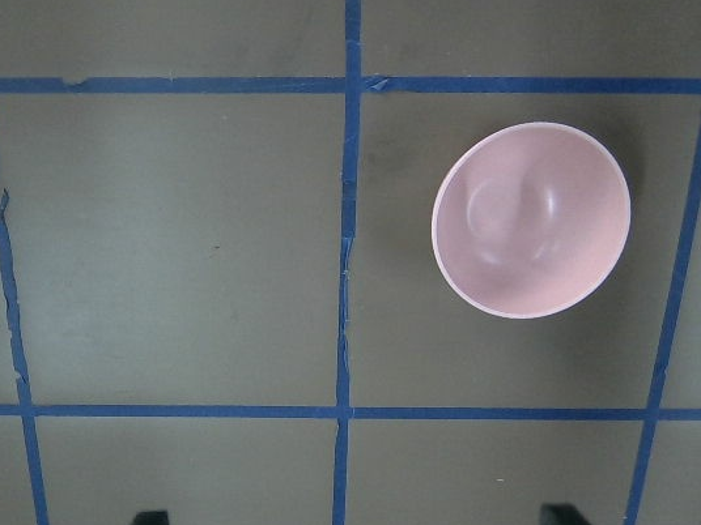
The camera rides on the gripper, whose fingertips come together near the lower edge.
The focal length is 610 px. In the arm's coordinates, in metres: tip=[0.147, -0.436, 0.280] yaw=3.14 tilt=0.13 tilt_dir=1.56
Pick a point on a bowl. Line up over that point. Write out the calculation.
Bowl: pixel (531, 220)
Where the gripper would land: (325, 290)
Gap right in the picture ~ 0.140 m
Gap up in the picture ~ 0.048 m
Picture right, in the arm's axes = (cos(yaw), sin(yaw)) = (cos(3.14), sin(3.14)) = (-1.000, 0.002)
Picture up, in the arm's axes = (-sin(yaw), cos(yaw)) = (-0.002, -1.000)
Move = gap right * picture right + gap up * picture up = 0.140 * (-1.000, 0.002) + 0.048 * (-0.002, -1.000) = (-0.140, -0.048) m
Target = tip + move = (0.147, -0.436) + (-0.140, -0.048) = (0.007, -0.484) m
Length of the move = sqrt((-0.140)**2 + (-0.048)**2) = 0.148 m
Already lined up (within 0.02 m)? 0.148 >= 0.02, so no
